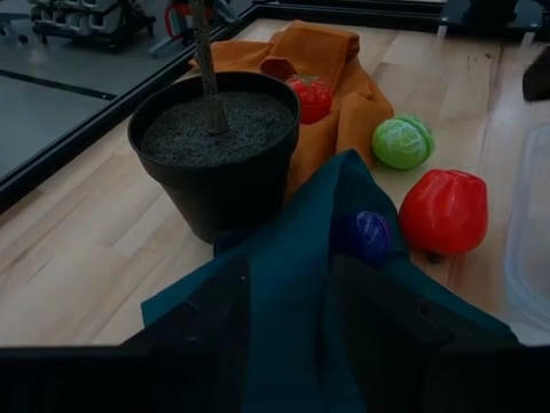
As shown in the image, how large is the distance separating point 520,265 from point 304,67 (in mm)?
315

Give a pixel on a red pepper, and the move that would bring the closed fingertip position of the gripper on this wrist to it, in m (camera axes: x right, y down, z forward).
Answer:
(444, 212), offset (0.106, -0.016, 0.140)

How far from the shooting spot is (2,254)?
31.0 centimetres

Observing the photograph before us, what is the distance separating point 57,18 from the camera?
3.08 m

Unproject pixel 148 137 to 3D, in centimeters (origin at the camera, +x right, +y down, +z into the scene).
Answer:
(-9.4, -5.1, 27.1)

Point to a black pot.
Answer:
[217,143]

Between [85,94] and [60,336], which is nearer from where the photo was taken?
[60,336]

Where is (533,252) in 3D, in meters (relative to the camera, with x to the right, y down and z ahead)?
(0.188, 0.034, 0.276)

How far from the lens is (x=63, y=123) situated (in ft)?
7.24

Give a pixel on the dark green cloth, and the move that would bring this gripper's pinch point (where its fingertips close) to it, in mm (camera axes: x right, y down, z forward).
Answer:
[303,247], offset (10, 2, 95)

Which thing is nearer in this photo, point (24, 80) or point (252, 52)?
point (252, 52)

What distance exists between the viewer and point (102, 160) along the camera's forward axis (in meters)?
0.40

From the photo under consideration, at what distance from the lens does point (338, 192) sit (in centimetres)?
26.4

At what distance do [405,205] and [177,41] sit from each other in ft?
10.44

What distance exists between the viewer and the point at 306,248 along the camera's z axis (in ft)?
0.67

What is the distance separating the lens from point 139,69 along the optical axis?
2.71 m

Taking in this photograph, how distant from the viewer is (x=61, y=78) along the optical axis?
266.8 cm

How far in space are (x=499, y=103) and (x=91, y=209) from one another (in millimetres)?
444

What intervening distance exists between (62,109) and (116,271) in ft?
8.18

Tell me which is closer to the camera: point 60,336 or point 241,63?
point 60,336
